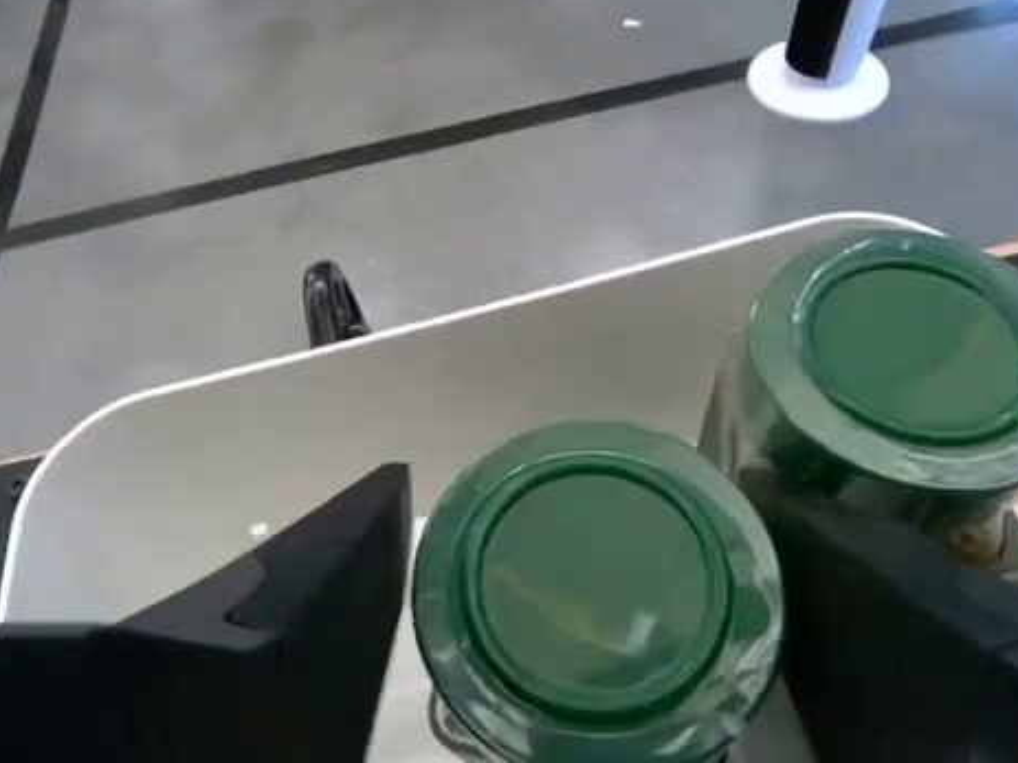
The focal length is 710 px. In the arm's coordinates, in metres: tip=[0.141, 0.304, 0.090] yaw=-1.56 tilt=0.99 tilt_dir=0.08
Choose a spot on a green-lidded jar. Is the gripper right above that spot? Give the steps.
Green-lidded jar: pixel (596, 570)
Where the gripper would land: (558, 498)
Offset right in the image: about 0.005 m
Offset up in the image: about -0.021 m
Image right, in the arm's axes = (cos(yaw), sin(yaw)) = (cos(-1.56), sin(-1.56)) = (0.011, -1.000)
Image up, in the arm's axes = (-sin(yaw), cos(yaw)) = (1.000, 0.011)
Move = offset right * image right + offset up * image up = 0.005 * (0.011, -1.000) + (-0.021) * (1.000, 0.011) = (-0.021, -0.005) m
Goal = tip + move = (0.141, 0.304) + (-0.021, -0.005) = (0.120, 0.299) m
Length of the move = sqrt((-0.021)^2 + (-0.005)^2) = 0.022 m
Lined up (within 0.02 m)? 0.022 >= 0.02, so no
